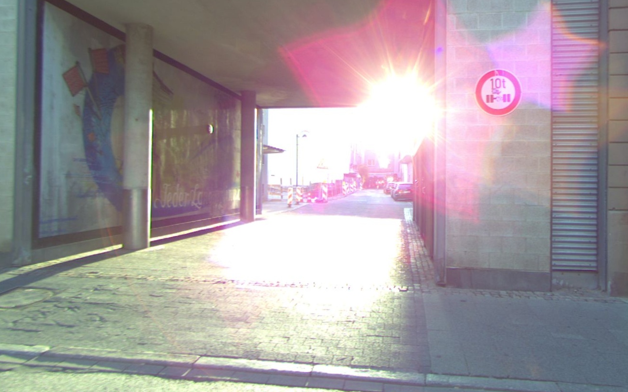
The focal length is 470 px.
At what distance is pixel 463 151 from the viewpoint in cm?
607

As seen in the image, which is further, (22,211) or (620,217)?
(22,211)

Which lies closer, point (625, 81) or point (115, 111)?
point (625, 81)

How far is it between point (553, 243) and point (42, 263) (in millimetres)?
7466

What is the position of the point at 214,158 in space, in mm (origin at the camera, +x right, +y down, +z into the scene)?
(-3008, -1103, 14466)

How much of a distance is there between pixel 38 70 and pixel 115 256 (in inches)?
123

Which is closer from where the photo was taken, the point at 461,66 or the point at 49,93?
the point at 461,66

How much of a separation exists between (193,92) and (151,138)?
395cm

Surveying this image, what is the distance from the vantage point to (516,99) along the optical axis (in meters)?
5.88

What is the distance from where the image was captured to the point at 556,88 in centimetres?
602

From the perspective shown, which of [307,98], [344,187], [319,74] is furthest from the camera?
[344,187]

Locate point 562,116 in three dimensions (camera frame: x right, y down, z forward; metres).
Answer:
(3.25, -1.00, 6.02)

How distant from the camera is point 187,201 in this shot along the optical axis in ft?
41.9

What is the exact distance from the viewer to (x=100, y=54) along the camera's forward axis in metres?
9.03

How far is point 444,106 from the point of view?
6143 mm

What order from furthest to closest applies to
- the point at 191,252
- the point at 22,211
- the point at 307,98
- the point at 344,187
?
the point at 344,187, the point at 307,98, the point at 191,252, the point at 22,211

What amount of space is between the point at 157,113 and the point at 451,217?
768 cm

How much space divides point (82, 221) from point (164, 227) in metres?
3.00

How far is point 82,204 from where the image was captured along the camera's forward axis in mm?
8684

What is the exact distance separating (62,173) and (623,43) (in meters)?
8.58

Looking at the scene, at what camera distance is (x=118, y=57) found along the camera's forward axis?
379 inches

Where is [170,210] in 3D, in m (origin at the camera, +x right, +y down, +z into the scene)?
(-3.52, 0.34, 11.87)

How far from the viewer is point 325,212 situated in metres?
20.9
